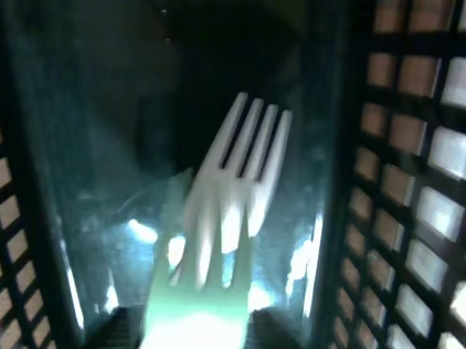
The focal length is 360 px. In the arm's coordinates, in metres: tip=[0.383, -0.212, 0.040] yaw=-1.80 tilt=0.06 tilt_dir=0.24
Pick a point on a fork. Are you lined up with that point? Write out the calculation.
Fork: pixel (218, 172)
Going straight down, the gripper lands at: (183, 326)
Offset right in the image ≈ 0.010 m
Offset up in the image ≈ 0.031 m
Image right, in the arm's axes = (cos(yaw), sin(yaw)) = (cos(-1.80), sin(-1.80)) = (-0.227, -0.974)
Image up, in the arm's axes = (-sin(yaw), cos(yaw)) = (0.974, -0.227)
Move = offset right × image right + offset up × image up = 0.010 × (-0.227, -0.974) + 0.031 × (0.974, -0.227) = (0.028, -0.017) m
Goal = tip + move = (0.383, -0.212) + (0.028, -0.017) = (0.411, -0.229) m
Length of the move = √(0.028² + (-0.017)²) = 0.033 m
Lined up (within 0.02 m)? 0.033 ≥ 0.02, so no
